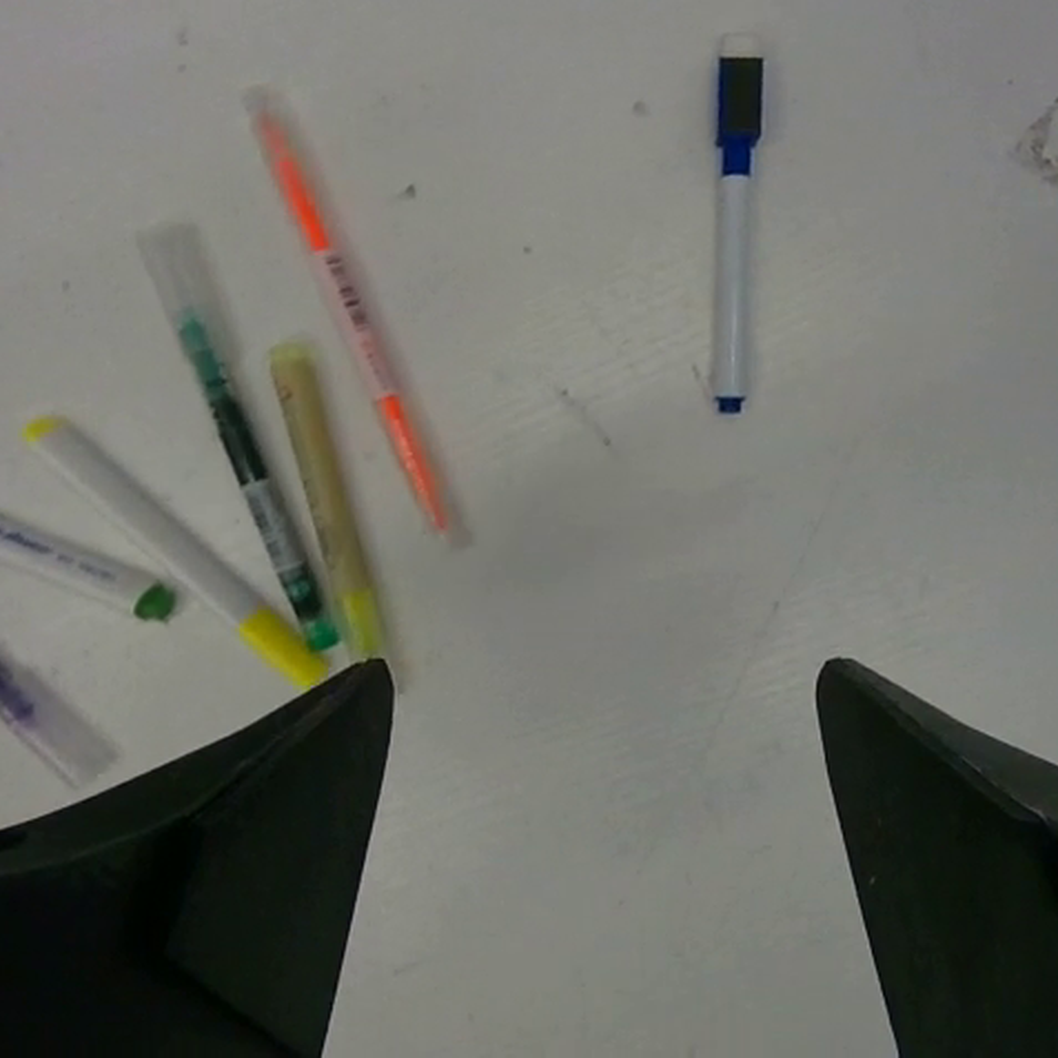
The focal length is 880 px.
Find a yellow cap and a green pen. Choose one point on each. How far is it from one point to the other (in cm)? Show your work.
Yellow cap: at (267, 631), depth ≈ 28.4 cm
Green pen: at (174, 258), depth ≈ 27.3 cm
Offset across the image ≈ 12.1 cm
Depth offset = 28.4 − 27.3 = 1.1 cm
Straight-line distance = √(offset across the image² + depth offset²) = √(12.1² + 1.1²) = 12.1 cm
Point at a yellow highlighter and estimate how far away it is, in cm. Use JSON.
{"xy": [291, 360], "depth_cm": 27.2}
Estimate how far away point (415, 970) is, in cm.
30.6
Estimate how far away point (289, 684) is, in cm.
29.3
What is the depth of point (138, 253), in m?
0.27
